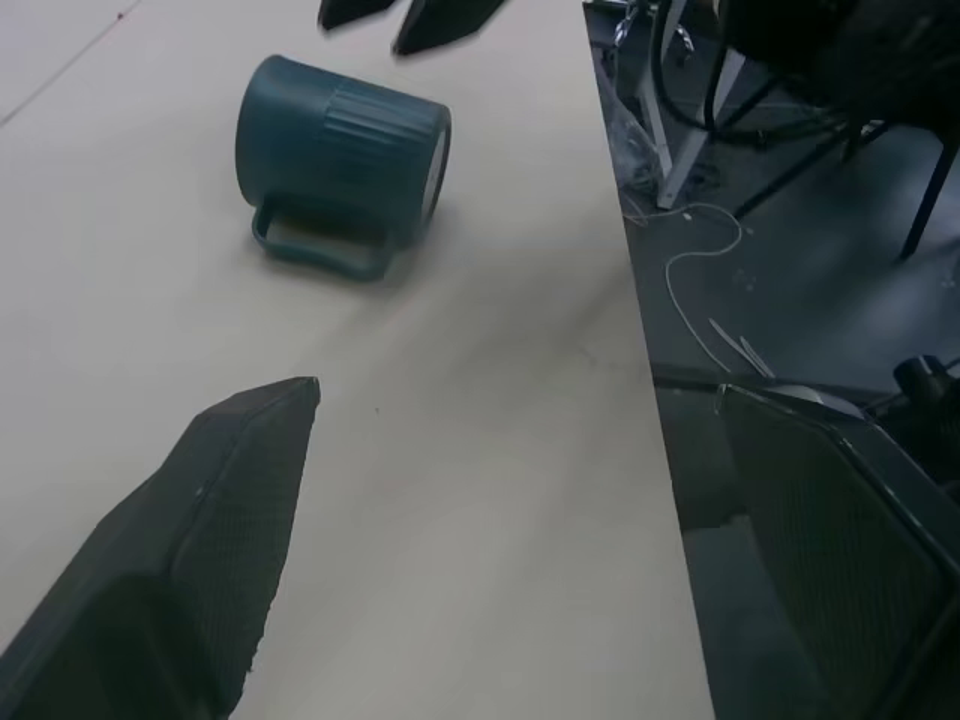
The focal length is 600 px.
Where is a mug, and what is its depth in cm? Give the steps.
Pixel: (341, 144)
Endpoints: (305, 265), (360, 81)
Span in pixels = √((360 − 305)² + (265 − 81)²) = 192 px
Actual span ≈ 8.7 cm
Depth = focal length × actual span ÷ span in pixels = 600 × 8.7 ÷ 192 = 27.2 cm
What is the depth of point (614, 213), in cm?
36.2
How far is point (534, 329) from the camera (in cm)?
29.2
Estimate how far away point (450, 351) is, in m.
0.275
